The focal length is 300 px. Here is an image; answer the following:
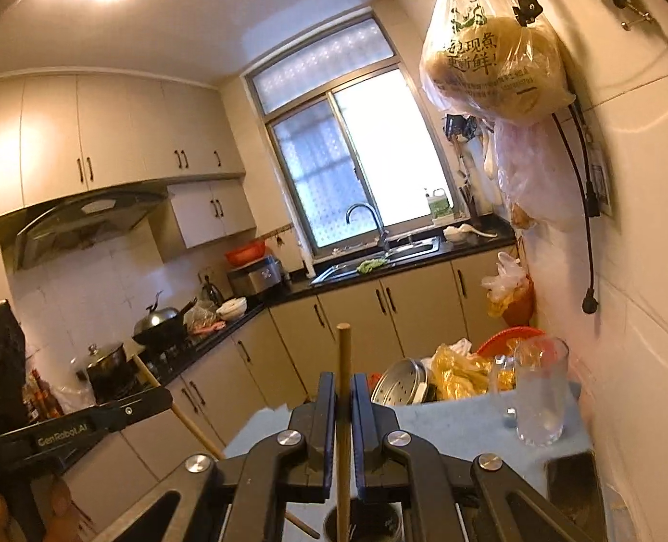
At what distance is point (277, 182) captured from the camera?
6.980ft

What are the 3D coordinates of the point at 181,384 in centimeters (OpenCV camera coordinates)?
(-66.4, 47.0, 108.2)

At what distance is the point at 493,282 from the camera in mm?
1092

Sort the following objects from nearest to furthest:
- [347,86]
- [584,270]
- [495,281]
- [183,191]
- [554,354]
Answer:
[554,354] → [584,270] → [495,281] → [183,191] → [347,86]

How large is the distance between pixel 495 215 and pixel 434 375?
120.7 cm

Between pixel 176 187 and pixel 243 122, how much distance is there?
0.856m

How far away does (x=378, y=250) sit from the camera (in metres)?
1.933

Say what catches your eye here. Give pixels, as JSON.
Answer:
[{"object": "tiled wall", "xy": [647, 301]}, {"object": "clear glass", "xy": [539, 397]}]

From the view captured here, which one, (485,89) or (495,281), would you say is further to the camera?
(495,281)

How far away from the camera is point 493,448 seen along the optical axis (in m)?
0.335

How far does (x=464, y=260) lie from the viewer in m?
1.283

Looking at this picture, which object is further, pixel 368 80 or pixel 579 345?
pixel 368 80

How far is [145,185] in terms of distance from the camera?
135.0 cm

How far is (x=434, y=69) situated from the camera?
37.2cm

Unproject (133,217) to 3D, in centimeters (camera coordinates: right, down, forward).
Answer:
(-110.1, -32.4, 134.3)

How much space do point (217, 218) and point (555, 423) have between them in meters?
2.049

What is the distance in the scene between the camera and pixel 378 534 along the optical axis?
0.214m

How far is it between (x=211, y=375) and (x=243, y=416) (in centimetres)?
29.4
